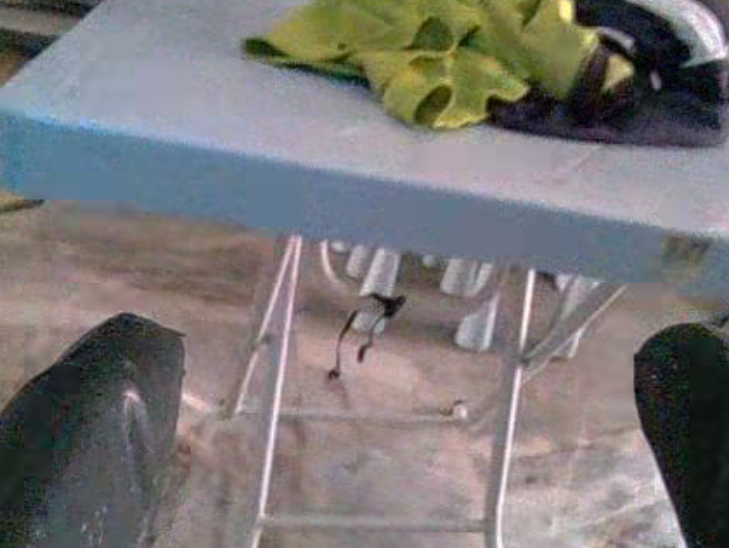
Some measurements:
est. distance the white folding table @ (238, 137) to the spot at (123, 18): 24.0 centimeters
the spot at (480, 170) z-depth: 38.1 centimeters
